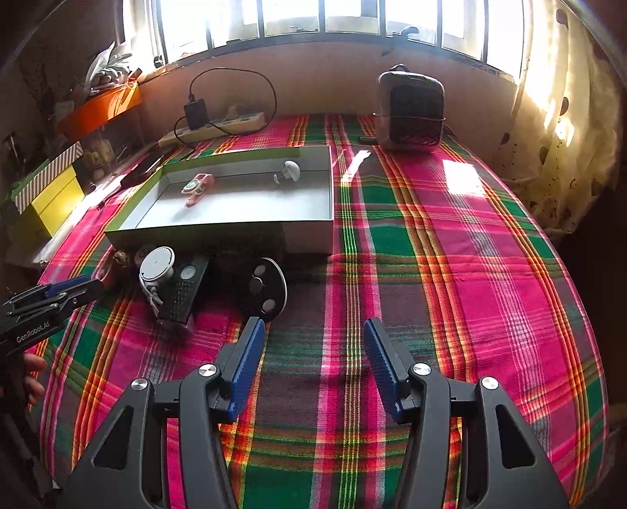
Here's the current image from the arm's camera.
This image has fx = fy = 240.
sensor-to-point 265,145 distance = 37.2 cm
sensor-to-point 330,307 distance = 16.6 cm
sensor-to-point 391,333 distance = 14.9 cm
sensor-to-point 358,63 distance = 40.1 cm
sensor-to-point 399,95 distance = 26.4 cm
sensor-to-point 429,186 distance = 26.8 cm
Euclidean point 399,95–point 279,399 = 37.5 cm
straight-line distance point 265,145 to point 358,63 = 31.4 cm
